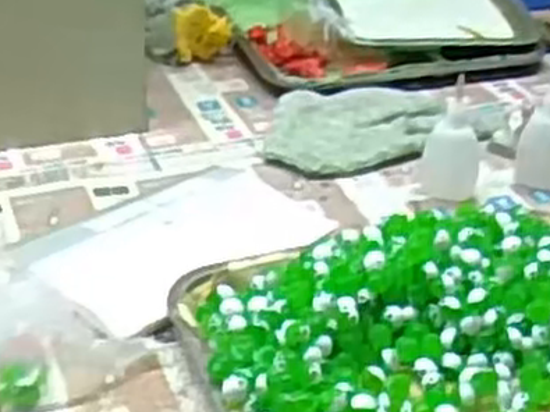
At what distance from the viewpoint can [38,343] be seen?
629mm

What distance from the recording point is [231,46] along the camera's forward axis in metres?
1.018

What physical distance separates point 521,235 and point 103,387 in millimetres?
296

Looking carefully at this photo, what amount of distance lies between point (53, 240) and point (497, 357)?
31.7 centimetres

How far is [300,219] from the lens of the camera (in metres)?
0.771

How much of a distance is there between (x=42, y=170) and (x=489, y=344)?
1.281 feet

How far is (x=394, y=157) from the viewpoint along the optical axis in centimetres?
85.3

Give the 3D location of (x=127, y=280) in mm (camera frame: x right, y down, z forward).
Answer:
(-97, 49, 692)

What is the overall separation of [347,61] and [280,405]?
495 millimetres

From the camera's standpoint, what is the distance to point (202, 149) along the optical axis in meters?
0.870

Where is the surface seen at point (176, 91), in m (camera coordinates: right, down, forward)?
(-0.089, -0.104, 0.964)

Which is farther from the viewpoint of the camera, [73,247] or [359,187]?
[359,187]

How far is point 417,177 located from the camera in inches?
32.56

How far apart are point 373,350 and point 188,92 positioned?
0.411 m

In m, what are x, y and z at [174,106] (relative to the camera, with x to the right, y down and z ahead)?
(-0.088, -0.088, 0.940)

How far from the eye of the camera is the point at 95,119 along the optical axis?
2.941 ft

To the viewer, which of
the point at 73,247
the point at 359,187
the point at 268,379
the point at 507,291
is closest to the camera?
the point at 268,379

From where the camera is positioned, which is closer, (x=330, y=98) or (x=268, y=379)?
(x=268, y=379)

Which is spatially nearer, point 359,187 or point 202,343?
point 202,343

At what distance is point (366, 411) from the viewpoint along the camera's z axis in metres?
0.568

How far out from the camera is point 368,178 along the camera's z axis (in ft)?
2.744

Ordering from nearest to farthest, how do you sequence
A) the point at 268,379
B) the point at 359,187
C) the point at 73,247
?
the point at 268,379 → the point at 73,247 → the point at 359,187

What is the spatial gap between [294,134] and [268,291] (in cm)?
23.7
